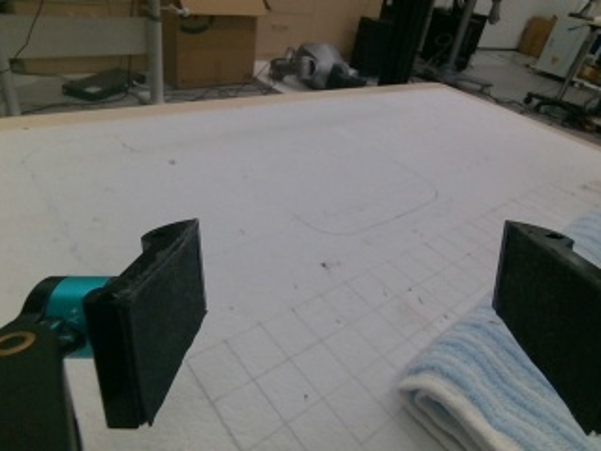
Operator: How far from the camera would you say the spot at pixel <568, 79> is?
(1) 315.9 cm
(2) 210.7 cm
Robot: (1) 315.9 cm
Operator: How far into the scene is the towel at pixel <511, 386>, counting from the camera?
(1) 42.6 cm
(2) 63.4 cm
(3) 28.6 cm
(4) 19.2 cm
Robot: (4) 19.2 cm
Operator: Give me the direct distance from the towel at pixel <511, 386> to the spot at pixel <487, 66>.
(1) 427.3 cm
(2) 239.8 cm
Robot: (1) 427.3 cm
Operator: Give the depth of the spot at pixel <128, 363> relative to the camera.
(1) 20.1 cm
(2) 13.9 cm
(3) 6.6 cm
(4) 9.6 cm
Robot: (3) 6.6 cm
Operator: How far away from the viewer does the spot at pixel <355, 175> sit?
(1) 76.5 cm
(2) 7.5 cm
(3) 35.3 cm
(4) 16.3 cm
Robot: (3) 35.3 cm
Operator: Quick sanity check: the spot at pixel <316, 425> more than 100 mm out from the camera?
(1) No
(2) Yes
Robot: (2) Yes
